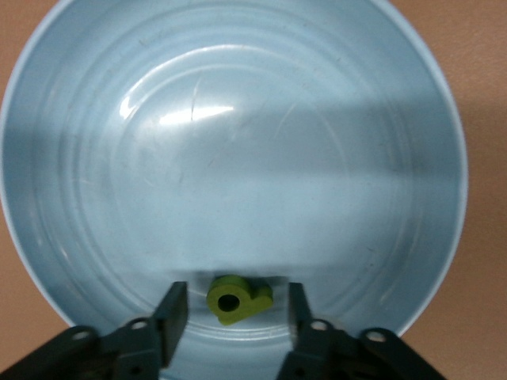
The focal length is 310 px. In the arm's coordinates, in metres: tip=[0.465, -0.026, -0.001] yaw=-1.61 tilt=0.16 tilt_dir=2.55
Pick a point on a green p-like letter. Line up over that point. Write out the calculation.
Green p-like letter: at (238, 299)
Spot straight below the gripper: (236, 309)
Error right in the image ≈ 0.002 m
Error up in the image ≈ 0.007 m
Image right, in the arm's axes = (cos(yaw), sin(yaw)) = (cos(-1.61), sin(-1.61)) = (-0.039, -0.999)
Image up, in the arm's axes = (-sin(yaw), cos(yaw)) = (0.999, -0.039)
Move = error right × image right + error up × image up = 0.002 × (-0.039, -0.999) + 0.007 × (0.999, -0.039) = (0.007, -0.002) m
Goal = tip + move = (0.465, -0.026) + (0.007, -0.002) = (0.472, -0.028) m
Distance to move = √(0.007² + (-0.002)²) = 0.007 m
Lined up before moving (within 0.02 m)? 0.007 < 0.02, so yes
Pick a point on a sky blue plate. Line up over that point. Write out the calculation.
Sky blue plate: at (238, 118)
Spot straight below the gripper: (236, 309)
Error right in the image ≈ 0.005 m
Error up in the image ≈ 0.099 m
Image right, in the arm's axes = (cos(yaw), sin(yaw)) = (cos(-1.61), sin(-1.61)) = (-0.039, -0.999)
Image up, in the arm's axes = (-sin(yaw), cos(yaw)) = (0.999, -0.039)
Move = error right × image right + error up × image up = 0.005 × (-0.039, -0.999) + 0.099 × (0.999, -0.039) = (0.099, -0.009) m
Goal = tip + move = (0.465, -0.026) + (0.099, -0.009) = (0.564, -0.035) m
Distance to move = √(0.099² + (-0.009)²) = 0.099 m
Lined up before moving (within 0.02 m)? 0.099 ≥ 0.02, so no
